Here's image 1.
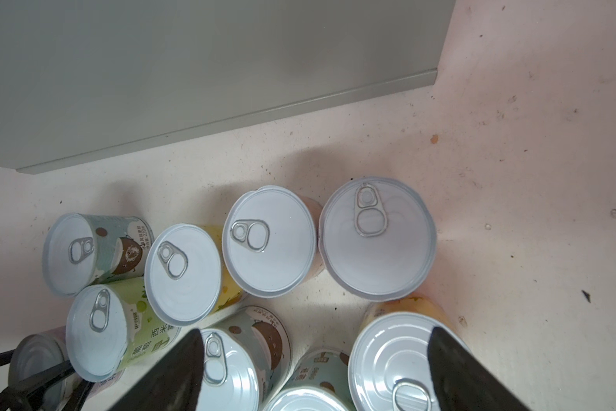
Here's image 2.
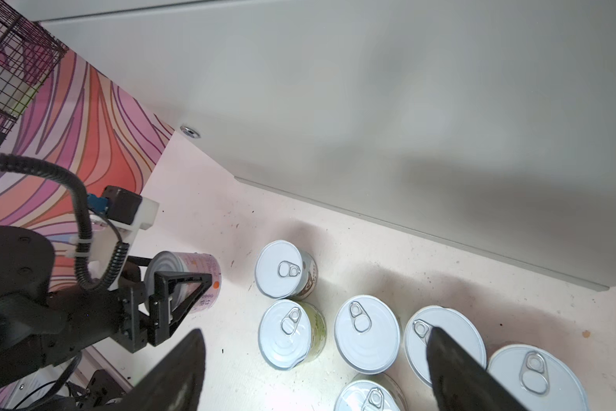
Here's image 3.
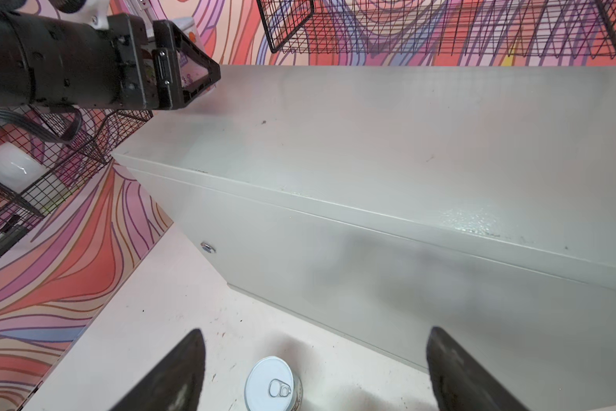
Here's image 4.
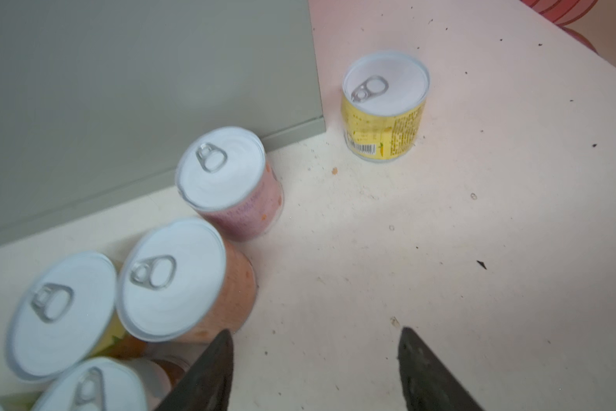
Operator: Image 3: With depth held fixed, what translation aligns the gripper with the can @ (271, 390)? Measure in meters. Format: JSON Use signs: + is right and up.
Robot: {"right_m": -0.055, "up_m": -0.319}
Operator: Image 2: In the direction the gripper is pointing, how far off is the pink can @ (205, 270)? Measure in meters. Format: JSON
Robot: {"value_m": 0.202}
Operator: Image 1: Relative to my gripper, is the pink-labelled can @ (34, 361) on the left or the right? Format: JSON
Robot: {"value": "left"}
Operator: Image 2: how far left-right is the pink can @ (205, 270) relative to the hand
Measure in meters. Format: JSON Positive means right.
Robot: {"right_m": -0.134}
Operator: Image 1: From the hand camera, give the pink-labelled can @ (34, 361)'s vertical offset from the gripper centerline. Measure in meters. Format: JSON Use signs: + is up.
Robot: {"up_m": -0.154}
